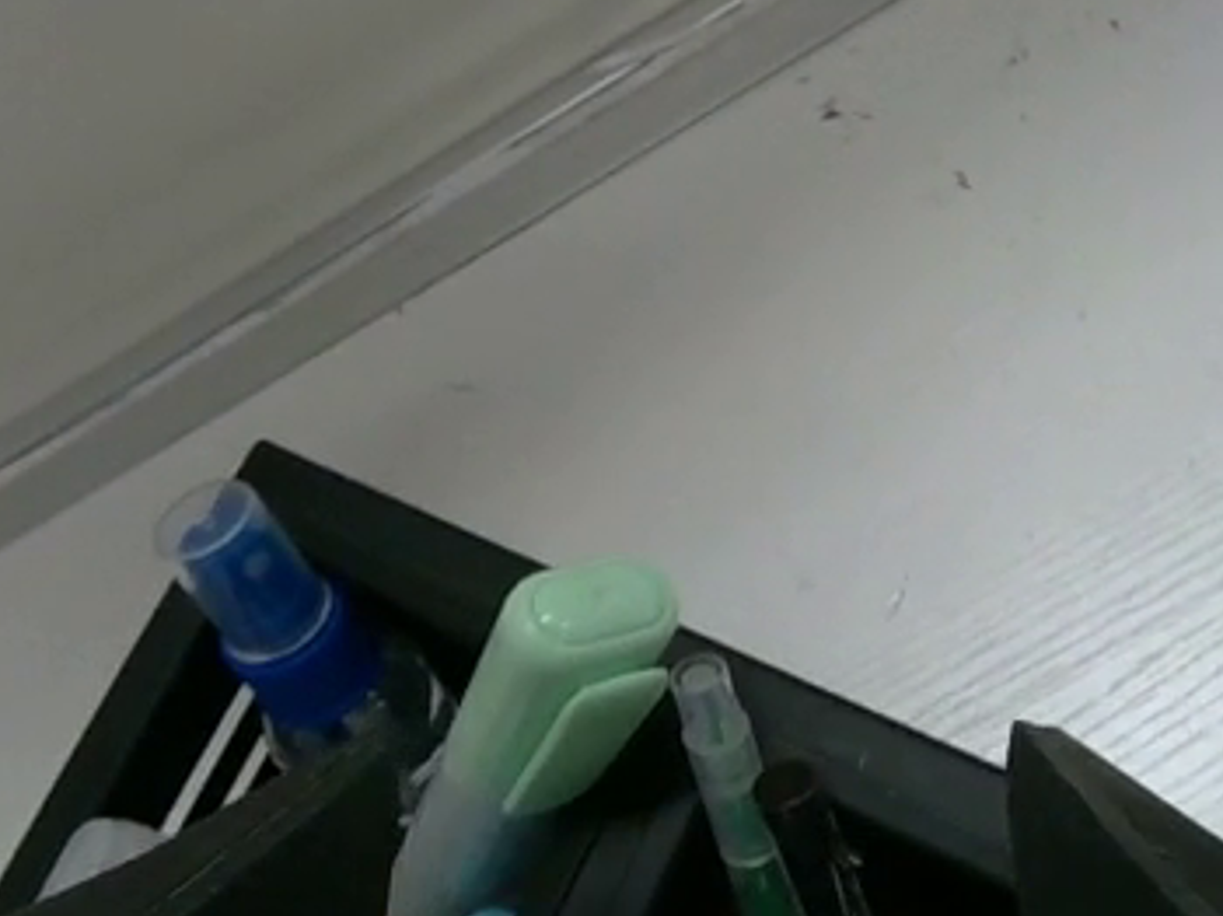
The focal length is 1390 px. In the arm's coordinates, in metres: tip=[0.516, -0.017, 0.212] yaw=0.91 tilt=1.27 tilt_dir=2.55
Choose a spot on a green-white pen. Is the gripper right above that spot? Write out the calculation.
Green-white pen: pixel (714, 721)
Where the gripper would land: (794, 859)
Gap right in the image ≈ -0.007 m
Gap up in the image ≈ 0.016 m
Image right, in the arm's axes = (cos(yaw), sin(yaw)) = (cos(0.91), sin(0.91)) = (0.614, 0.790)
Image up, in the arm's axes = (-sin(yaw), cos(yaw)) = (-0.790, 0.614)
Move = gap right × image right + gap up × image up = -0.007 × (0.614, 0.790) + 0.016 × (-0.790, 0.614) = (-0.017, 0.004) m
New position = tip + move = (0.516, -0.017) + (-0.017, 0.004) = (0.499, -0.013) m
Length of the move = √((-0.017)² + 0.004²) = 0.017 m
Lined up (within 0.02 m)? 0.017 < 0.02, so yes
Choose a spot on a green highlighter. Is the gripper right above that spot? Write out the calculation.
Green highlighter: pixel (567, 687)
Where the gripper would land: (794, 859)
Gap right in the image ≈ -0.019 m
Gap up in the image ≈ 0.015 m
Image right, in the arm's axes = (cos(yaw), sin(yaw)) = (cos(0.91), sin(0.91)) = (0.614, 0.790)
Image up, in the arm's axes = (-sin(yaw), cos(yaw)) = (-0.790, 0.614)
Move = gap right × image right + gap up × image up = -0.019 × (0.614, 0.790) + 0.015 × (-0.790, 0.614) = (-0.024, -0.006) m
New position = tip + move = (0.516, -0.017) + (-0.024, -0.006) = (0.492, -0.023) m
Length of the move = √((-0.024)² + (-0.006)²) = 0.025 m
Lined up (within 0.02 m)? 0.025 ≥ 0.02, so no
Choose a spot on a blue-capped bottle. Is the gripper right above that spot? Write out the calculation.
Blue-capped bottle: pixel (333, 683)
Where the gripper would land: (794, 859)
Gap right in the image ≈ -0.077 m
Gap up in the image ≈ 0.034 m
Image right, in the arm's axes = (cos(yaw), sin(yaw)) = (cos(0.91), sin(0.91)) = (0.614, 0.790)
Image up, in the arm's axes = (-sin(yaw), cos(yaw)) = (-0.790, 0.614)
Move = gap right × image right + gap up × image up = -0.077 × (0.614, 0.790) + 0.034 × (-0.790, 0.614) = (-0.074, -0.040) m
New position = tip + move = (0.516, -0.017) + (-0.074, -0.040) = (0.442, -0.057) m
Length of the move = √((-0.074)² + (-0.040)²) = 0.084 m
Lined up (within 0.02 m)? 0.084 ≥ 0.02, so no
